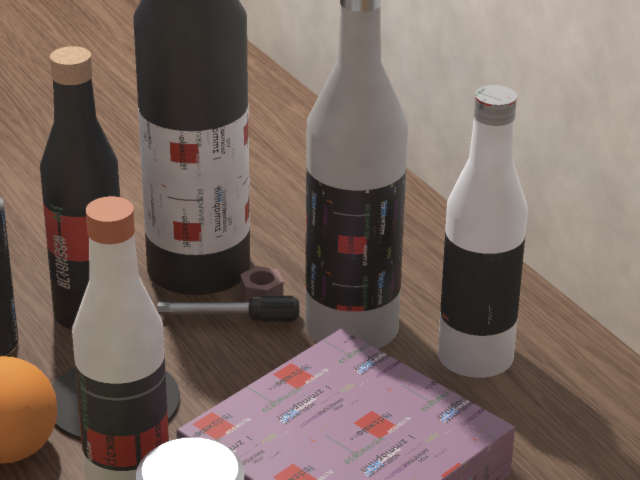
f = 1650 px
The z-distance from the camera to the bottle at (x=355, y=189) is 4.0 ft.
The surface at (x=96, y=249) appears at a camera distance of 3.4 ft.
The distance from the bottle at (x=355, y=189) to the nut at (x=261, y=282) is 0.6 ft.
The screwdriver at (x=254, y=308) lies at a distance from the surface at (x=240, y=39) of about 0.7 ft.
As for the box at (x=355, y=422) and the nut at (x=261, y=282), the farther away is the nut.
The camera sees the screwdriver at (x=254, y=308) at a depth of 4.3 ft.
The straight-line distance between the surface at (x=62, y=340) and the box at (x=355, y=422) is 0.9 ft.
